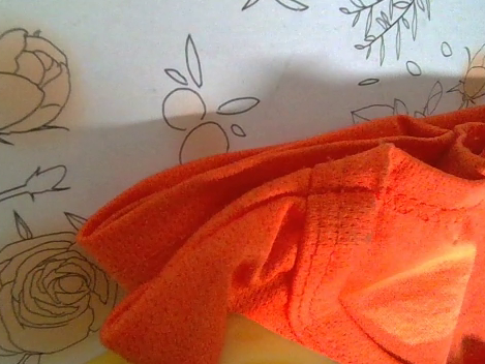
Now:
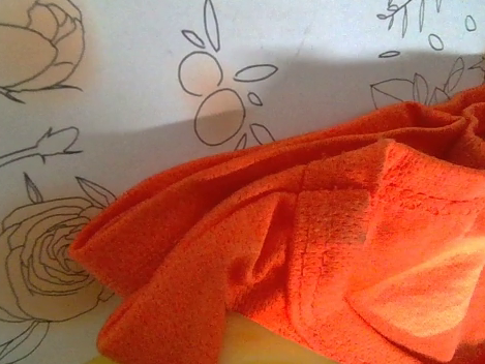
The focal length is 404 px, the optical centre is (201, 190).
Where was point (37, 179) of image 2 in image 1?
[27, 216]
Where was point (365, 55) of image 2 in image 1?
[345, 83]
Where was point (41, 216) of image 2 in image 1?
[32, 251]
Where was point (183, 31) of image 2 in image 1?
[166, 70]
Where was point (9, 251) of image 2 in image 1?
[0, 287]
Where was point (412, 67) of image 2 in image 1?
[391, 93]
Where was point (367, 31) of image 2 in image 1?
[346, 61]
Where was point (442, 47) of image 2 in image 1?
[419, 72]
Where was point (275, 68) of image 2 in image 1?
[257, 100]
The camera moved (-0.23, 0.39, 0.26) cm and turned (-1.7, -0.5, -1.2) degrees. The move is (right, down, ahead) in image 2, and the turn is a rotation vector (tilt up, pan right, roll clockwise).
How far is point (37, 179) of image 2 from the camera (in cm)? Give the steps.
Same point in image 1: (27, 216)
Lens distortion: small
Without the rotation = (27, 216) rotated by (1.7, 0.5, 1.2) degrees = (31, 200)
Disparity in y = 200 - 179 = 21 px
Pixels from centre = 200 - 190 = 10 px
Depth = (focal length · move down - pixels from centre · move ahead) / disparity = (404 · 0.39 - 10 · 0.26) / 21 = (157.56 - 2.6) / 21 = 154.96 / 21 = 7.4 cm
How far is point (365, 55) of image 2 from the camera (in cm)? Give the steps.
Same point in image 1: (345, 83)
Lens distortion: small
Without the rotation = (345, 83) rotated by (1.7, 0.5, 1.2) degrees = (353, 73)
Disparity in y = 73 - 55 = 18 px
Pixels from centre = 73 - 190 = -117 px
Depth = (focal length · move down - pixels from centre · move ahead) / disparity = (404 · 0.39 - (-117) · 0.26) / 18 = (157.56 - (-30.42)) / 18 = 187.98 / 18 = 10.4 cm
